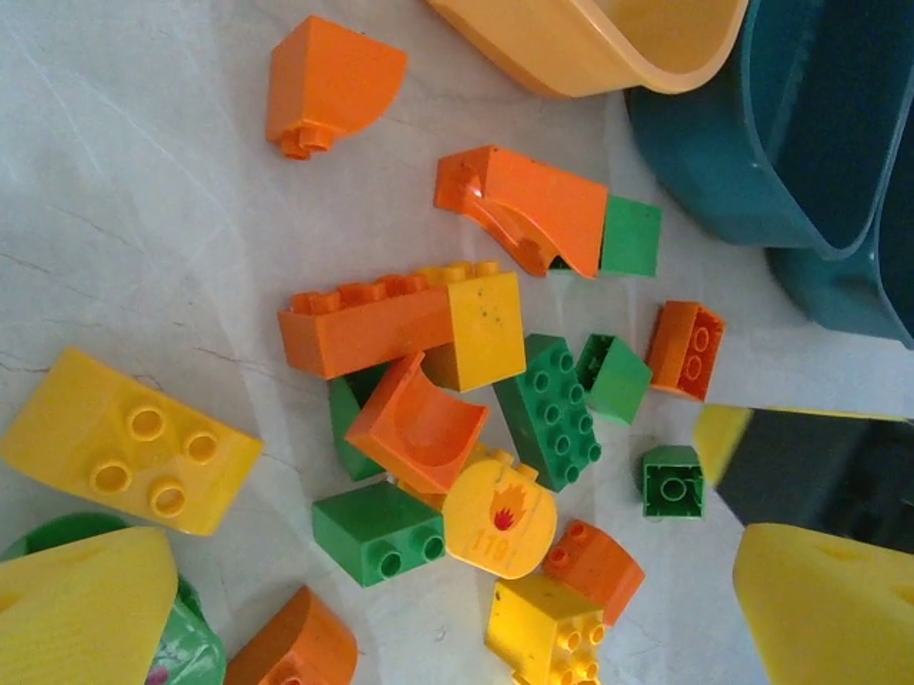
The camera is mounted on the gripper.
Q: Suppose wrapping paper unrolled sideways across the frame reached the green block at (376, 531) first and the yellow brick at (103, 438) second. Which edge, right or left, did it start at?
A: right
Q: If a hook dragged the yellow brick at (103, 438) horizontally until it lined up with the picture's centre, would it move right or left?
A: right
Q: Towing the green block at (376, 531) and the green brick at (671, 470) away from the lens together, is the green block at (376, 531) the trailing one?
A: yes
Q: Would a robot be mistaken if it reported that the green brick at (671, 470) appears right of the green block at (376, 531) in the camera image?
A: no
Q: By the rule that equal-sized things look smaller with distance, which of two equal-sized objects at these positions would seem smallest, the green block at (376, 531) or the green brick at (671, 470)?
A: the green brick
